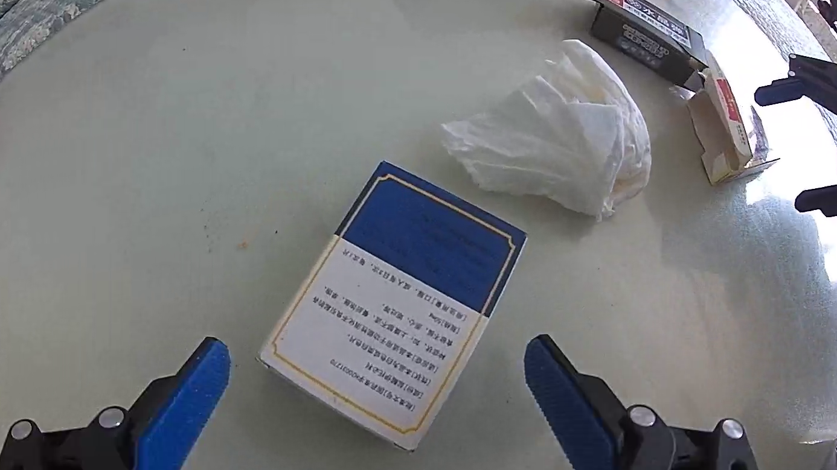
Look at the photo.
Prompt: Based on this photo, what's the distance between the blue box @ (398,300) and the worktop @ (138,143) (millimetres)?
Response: 172 mm

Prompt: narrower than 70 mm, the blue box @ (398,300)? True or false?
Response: true

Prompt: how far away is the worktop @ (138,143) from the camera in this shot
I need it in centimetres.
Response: 17.7 cm

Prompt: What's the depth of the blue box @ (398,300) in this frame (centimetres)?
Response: 11.8 cm

